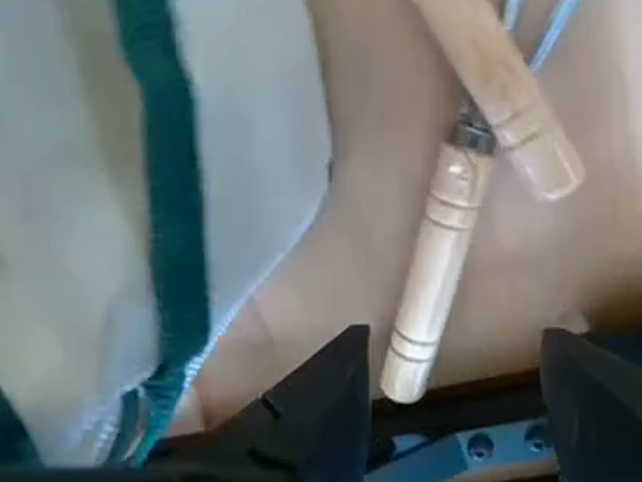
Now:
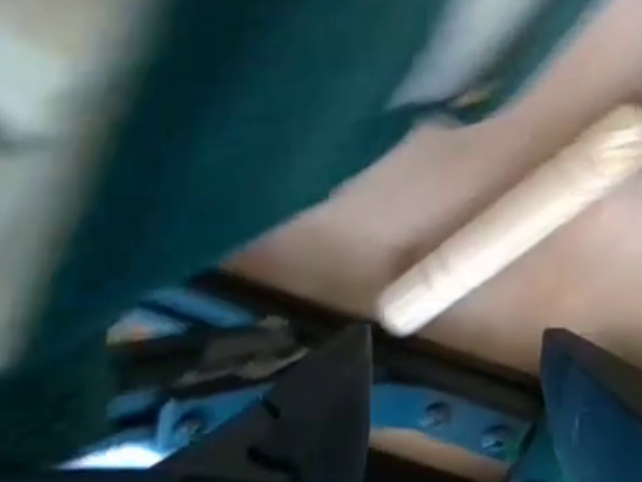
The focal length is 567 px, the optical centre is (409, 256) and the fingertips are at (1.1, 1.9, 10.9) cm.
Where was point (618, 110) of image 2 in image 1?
[442, 148]
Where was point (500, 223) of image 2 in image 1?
[419, 282]
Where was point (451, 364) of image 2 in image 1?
[473, 397]
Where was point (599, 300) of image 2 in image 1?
[553, 280]
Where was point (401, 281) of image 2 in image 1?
[387, 360]
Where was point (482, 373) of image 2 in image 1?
[505, 389]
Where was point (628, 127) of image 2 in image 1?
[454, 161]
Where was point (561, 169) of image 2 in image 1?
[432, 219]
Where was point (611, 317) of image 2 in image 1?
[576, 288]
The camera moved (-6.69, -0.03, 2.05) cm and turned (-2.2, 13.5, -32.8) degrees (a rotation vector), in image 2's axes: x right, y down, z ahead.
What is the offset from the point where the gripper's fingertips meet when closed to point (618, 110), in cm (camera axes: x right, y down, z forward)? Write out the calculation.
Same point in image 1: (442, 148)
Lens distortion: small
With the camera's turn undone = (442, 148) rotated by (2.2, -13.5, 32.8) degrees = (375, 124)
Parallax in x = 375 - 618 = -243 px
Pixels from centre = 375 - 409 = -34 px
Depth = (focal length * move right - pixels from centre * move ahead) / parallax = (567 * (-6.69) - (-34) * 2.05) / (-243) = (-3793.23 - (-69.7)) / (-243) = -3723.53 / (-243) = 15.3 cm
Right of the camera = (x - centre x) * depth / focal length = (618 - 409) * 15.3 / 567 = 5.6 cm
Down from the camera = (y - centre y) * depth / focal length = (110 - 256) * 15.3 / 567 = -3.9 cm
Offset = (right, down, depth) - fingertips = (5.6, -3.9, 15.3) - (1.1, 1.9, 10.9) = (4.5, -5.8, 4.4) cm
Between the fingers? no
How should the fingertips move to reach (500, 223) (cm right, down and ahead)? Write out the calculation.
Same point in image 1: (419, 282)
Lens distortion: small
With the camera's turn undone = (419, 282) rotated by (2.2, -13.5, 32.8) degrees = (281, 225)
Parallax in x = 281 - 500 = -219 px
Pixels from centre = 281 - 409 = -128 px
Depth = (focal length * move right - pixels from centre * move ahead) / parallax = (567 * (-6.69) - (-128) * 2.05) / (-219) = (-3793.23 - (-262.4)) / (-219) = -3530.83 / (-219) = 16.1 cm
Right of the camera = (x - centre x) * depth / focal length = (500 - 409) * 16.1 / 567 = 2.6 cm
Down from the camera = (y - centre y) * depth / focal length = (223 - 256) * 16.1 / 567 = -0.9 cm
Offset = (right, down, depth) - fingertips = (2.6, -0.9, 16.1) - (1.1, 1.9, 10.9) = (1.5, -2.8, 5.2) cm
Between the fingers? no
